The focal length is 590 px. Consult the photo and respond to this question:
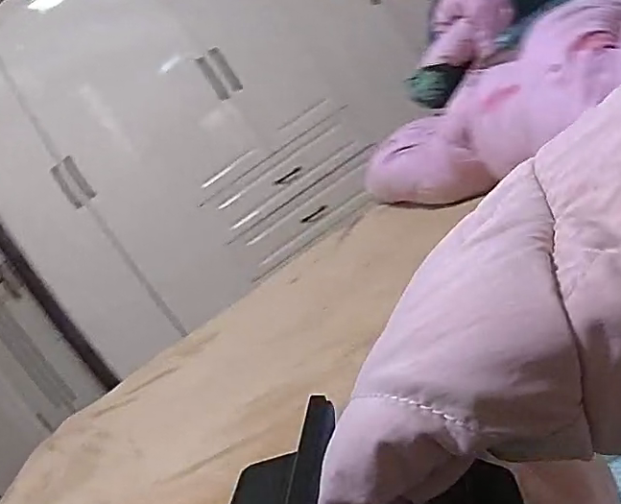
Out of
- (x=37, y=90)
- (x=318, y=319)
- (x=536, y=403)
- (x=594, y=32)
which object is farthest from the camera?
(x=37, y=90)

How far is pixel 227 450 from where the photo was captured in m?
0.862

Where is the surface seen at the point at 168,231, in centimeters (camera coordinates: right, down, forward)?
(-62.5, -9.0, 254.0)

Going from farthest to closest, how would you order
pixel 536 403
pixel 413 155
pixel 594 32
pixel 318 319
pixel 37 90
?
1. pixel 37 90
2. pixel 413 155
3. pixel 318 319
4. pixel 594 32
5. pixel 536 403

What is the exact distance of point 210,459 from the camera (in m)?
0.873

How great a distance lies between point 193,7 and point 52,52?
2.163 feet

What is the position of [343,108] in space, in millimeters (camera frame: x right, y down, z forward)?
(136, -630, 2529)

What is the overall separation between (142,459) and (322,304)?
1.574ft

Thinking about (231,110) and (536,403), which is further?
(231,110)

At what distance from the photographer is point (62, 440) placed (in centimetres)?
151.1

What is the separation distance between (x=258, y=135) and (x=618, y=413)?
8.189 ft

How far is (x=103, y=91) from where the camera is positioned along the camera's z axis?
239.5 cm

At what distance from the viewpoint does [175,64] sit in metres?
2.413

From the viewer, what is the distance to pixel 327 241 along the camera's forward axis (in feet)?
5.426

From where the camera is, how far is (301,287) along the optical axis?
1398 millimetres

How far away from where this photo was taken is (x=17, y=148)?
2392 mm

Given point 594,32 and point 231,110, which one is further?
point 231,110

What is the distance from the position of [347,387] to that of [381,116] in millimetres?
1917

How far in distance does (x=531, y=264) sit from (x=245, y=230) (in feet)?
8.216

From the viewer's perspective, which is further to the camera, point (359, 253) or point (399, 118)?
point (399, 118)

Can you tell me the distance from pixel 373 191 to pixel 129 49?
4.711 ft

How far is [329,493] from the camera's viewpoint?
0.276 feet

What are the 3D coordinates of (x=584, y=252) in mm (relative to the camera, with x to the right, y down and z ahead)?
(46, 0, 92)
